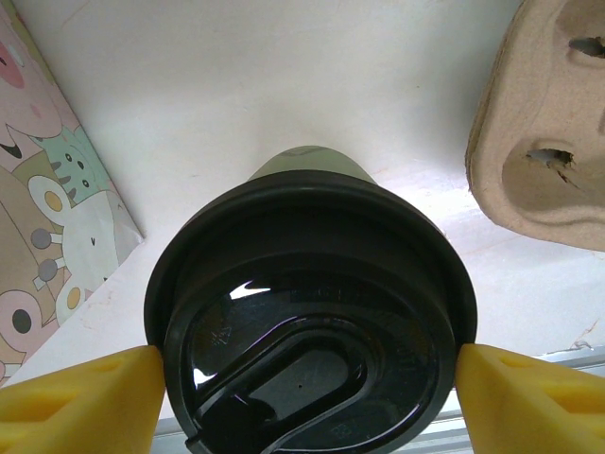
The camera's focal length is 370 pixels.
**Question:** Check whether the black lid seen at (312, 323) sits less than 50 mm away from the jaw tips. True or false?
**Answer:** True

